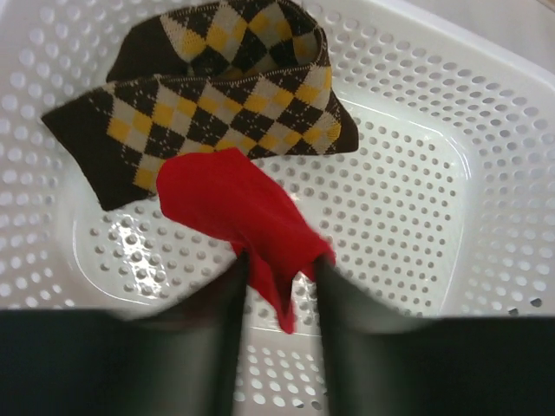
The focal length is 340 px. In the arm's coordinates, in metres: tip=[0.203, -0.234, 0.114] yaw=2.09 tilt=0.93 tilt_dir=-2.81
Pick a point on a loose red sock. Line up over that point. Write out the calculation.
Loose red sock: pixel (235, 204)
Spot straight below the gripper: (278, 252)
Gap right in the image: about -0.020 m
Gap up in the image: about 0.021 m
Image right, in the arm's axes = (cos(yaw), sin(yaw)) = (cos(2.09), sin(2.09)) = (-0.496, 0.868)
Image up, in the arm's axes = (-sin(yaw), cos(yaw)) = (-0.868, -0.496)
Move = gap right * image right + gap up * image up = -0.020 * (-0.496, 0.868) + 0.021 * (-0.868, -0.496) = (-0.008, -0.028) m
Target = tip + move = (0.203, -0.234) + (-0.008, -0.028) = (0.195, -0.262) m
Length of the move = sqrt((-0.008)^2 + (-0.028)^2) = 0.029 m
Already lined up (within 0.02 m)? 0.029 >= 0.02, so no
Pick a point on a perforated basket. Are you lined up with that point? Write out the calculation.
Perforated basket: pixel (486, 217)
Spot straight below the gripper: (278, 252)
Gap right in the image: about 0.197 m
Gap up in the image: about 0.015 m
Image right, in the arm's axes = (cos(yaw), sin(yaw)) = (cos(2.09), sin(2.09)) = (-0.496, 0.868)
Image up, in the arm's axes = (-sin(yaw), cos(yaw)) = (-0.868, -0.496)
Move = gap right * image right + gap up * image up = 0.197 * (-0.496, 0.868) + 0.015 * (-0.868, -0.496) = (-0.111, 0.164) m
Target = tip + move = (0.203, -0.234) + (-0.111, 0.164) = (0.092, -0.070) m
Length of the move = sqrt((-0.111)^2 + 0.164^2) = 0.198 m
Lined up (within 0.02 m)? 0.198 >= 0.02, so no
